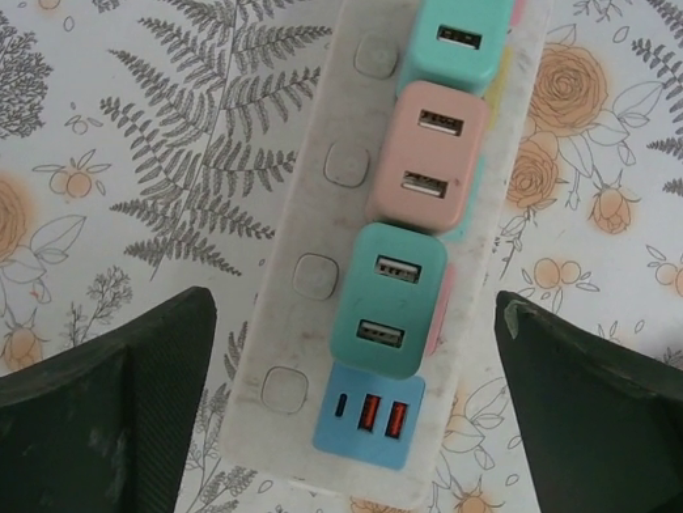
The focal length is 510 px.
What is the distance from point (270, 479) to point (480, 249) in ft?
0.42

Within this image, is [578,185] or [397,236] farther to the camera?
[578,185]

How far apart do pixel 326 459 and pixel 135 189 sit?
13.3 centimetres

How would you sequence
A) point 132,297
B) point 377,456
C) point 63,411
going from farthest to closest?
1. point 132,297
2. point 377,456
3. point 63,411

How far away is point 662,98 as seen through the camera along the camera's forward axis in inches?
8.52

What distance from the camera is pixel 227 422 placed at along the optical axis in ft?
0.61

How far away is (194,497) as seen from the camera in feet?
0.70

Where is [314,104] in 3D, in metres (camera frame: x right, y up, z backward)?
(-0.010, 0.056, -0.187)

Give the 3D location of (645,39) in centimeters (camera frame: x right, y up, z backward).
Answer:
(13.3, 9.5, -21.7)

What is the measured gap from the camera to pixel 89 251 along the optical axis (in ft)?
0.71

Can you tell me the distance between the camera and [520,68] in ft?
0.61

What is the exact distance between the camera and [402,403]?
7.28 inches

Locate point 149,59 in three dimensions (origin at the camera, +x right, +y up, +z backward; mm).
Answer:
(-82, 84, -216)

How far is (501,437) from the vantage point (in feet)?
0.71

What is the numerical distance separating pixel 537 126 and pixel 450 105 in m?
0.09

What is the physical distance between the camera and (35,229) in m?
0.21

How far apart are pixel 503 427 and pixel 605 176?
0.12 m

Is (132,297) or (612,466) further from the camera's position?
(132,297)

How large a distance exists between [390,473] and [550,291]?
0.326ft

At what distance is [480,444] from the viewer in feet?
0.71

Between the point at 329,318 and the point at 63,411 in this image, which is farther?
the point at 329,318

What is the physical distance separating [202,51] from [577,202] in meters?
0.17

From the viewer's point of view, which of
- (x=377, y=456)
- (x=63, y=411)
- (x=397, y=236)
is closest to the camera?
(x=63, y=411)
